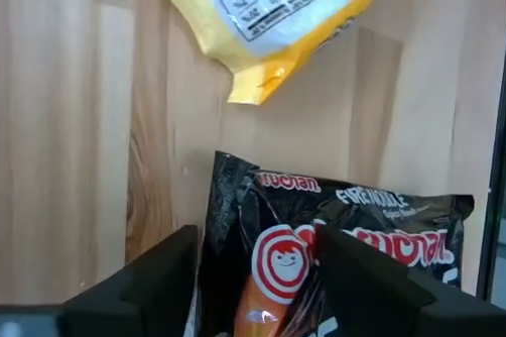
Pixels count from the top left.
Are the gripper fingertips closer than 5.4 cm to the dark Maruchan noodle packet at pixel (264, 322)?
yep

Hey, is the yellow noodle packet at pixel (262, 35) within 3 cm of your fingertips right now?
nope

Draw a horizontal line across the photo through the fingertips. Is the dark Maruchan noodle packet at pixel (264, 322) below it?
yep

